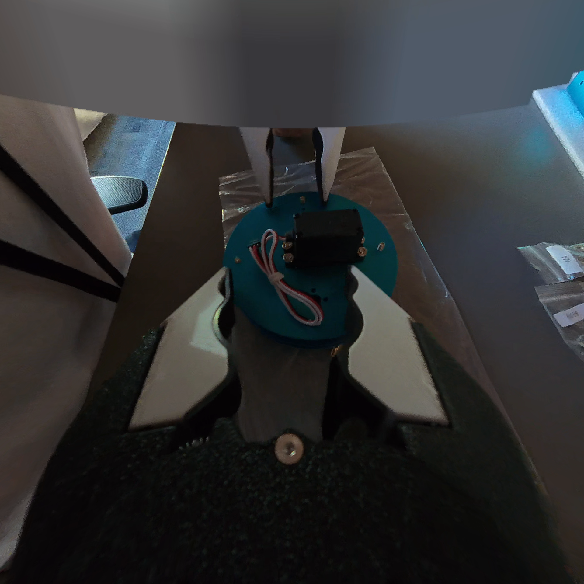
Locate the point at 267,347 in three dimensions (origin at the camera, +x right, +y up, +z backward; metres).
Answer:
(-0.019, -0.043, -0.190)

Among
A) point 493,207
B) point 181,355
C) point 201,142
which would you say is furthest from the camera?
point 201,142

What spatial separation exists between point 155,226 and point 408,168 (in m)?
0.268

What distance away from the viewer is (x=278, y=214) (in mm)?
187

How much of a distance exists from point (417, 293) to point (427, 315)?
0.78 inches

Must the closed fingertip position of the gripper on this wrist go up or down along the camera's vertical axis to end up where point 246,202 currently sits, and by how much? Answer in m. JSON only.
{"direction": "up", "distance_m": 0.078}

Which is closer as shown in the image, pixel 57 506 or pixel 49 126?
pixel 57 506

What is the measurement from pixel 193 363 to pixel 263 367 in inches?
4.51

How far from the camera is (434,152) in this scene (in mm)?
263

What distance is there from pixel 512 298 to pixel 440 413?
18.9cm

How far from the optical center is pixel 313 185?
0.256 meters

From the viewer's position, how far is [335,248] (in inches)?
5.88

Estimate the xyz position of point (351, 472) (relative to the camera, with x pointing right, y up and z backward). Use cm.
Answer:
(1.2, -3.5, -4.8)

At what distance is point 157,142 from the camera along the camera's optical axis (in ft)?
4.979

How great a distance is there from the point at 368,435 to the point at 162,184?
311 mm

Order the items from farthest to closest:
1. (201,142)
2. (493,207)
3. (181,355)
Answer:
(201,142), (493,207), (181,355)

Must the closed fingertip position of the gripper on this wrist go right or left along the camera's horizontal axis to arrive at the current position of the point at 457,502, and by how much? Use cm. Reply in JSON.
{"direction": "right", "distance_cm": 3.1}

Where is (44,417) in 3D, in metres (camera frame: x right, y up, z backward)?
(-0.165, -0.084, -0.163)

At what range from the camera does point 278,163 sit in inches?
10.79

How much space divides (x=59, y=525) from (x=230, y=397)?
0.039 metres

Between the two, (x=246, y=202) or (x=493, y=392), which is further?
(x=246, y=202)

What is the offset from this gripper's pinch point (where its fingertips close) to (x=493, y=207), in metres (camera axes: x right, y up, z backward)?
(0.187, 0.063, -0.075)

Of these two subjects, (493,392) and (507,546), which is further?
(493,392)

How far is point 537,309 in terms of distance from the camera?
0.611ft

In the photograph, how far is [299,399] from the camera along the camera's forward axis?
0.173m

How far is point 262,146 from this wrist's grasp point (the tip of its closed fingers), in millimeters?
91

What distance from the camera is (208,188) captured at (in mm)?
267
